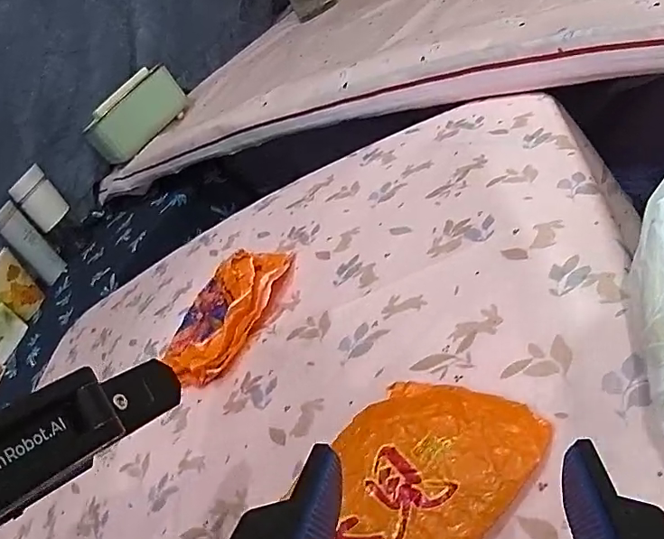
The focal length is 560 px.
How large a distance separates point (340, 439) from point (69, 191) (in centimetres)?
106.2

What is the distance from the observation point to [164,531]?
303 mm

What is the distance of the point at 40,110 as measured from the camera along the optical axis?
102.2 centimetres

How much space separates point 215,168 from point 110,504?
0.67 metres

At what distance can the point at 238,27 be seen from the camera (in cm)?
128.6

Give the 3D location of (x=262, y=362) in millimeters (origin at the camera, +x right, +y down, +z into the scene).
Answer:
(-47, 60, 364)

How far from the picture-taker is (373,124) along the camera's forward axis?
1.920 ft

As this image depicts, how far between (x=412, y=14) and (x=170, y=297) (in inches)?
18.54

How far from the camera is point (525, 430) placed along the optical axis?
0.20m

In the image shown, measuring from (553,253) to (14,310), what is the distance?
3.272ft

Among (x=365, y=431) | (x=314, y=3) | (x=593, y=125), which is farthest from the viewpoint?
(x=314, y=3)

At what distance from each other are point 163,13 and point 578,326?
121.6cm

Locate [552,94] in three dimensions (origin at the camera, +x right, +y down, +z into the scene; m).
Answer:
(0.186, -0.158, 0.448)

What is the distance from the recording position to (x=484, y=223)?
330 millimetres

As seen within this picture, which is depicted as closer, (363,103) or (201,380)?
(201,380)

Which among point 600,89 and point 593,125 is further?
point 593,125

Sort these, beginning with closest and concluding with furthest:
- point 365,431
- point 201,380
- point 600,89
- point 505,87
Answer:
point 365,431 < point 201,380 < point 505,87 < point 600,89

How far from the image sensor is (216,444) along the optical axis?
32.9 cm

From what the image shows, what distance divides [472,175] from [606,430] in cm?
22.9

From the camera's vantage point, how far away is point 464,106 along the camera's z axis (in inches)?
19.01

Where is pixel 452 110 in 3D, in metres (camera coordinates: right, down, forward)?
(0.105, -0.147, 0.492)

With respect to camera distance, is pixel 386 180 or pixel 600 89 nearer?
pixel 386 180

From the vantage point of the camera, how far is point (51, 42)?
1.00 m
